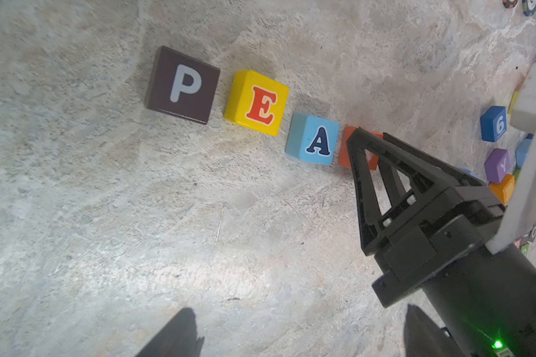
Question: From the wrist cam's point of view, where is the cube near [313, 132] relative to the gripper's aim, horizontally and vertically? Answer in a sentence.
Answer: To face the cube near [313, 132] head-on, the hand should translate 0.6 centimeters right and 1.1 centimeters up.

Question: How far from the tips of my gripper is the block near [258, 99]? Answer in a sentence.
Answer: The distance from the fingertips to the block near [258, 99] is 10.6 centimeters.

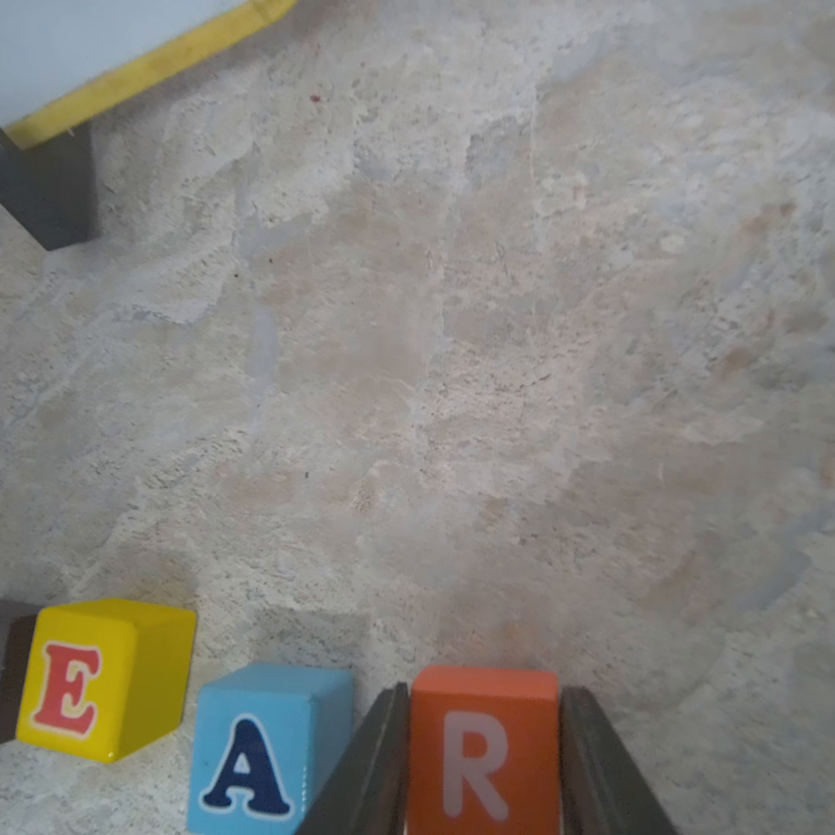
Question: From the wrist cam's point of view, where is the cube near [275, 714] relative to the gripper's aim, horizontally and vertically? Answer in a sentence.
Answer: To face the cube near [275, 714] head-on, the hand should translate 4.7 centimeters left and 0.8 centimeters down.

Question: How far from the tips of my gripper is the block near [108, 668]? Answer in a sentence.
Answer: The distance from the fingertips to the block near [108, 668] is 9.3 centimeters.

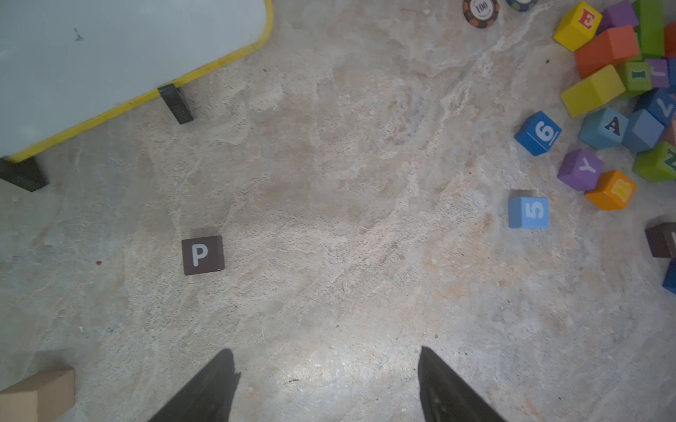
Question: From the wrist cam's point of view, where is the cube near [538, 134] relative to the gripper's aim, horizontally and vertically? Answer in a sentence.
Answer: To face the cube near [538, 134] head-on, the hand should translate 21.4 centimeters right and 5.4 centimeters up.

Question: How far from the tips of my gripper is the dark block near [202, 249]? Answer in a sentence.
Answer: The distance from the fingertips to the dark block near [202, 249] is 15.3 centimeters.

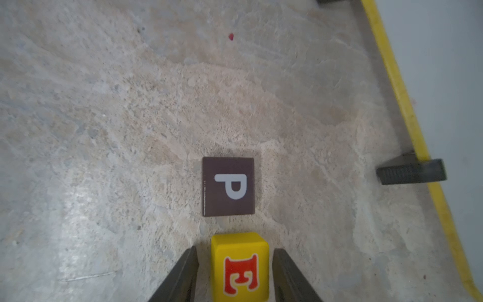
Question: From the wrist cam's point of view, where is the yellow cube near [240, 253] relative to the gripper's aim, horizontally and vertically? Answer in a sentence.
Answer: To face the yellow cube head-on, the hand should translate 0.3 centimeters right and 1.5 centimeters up.

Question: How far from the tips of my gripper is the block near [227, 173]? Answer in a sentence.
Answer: The distance from the fingertips to the block near [227, 173] is 4.4 centimeters.

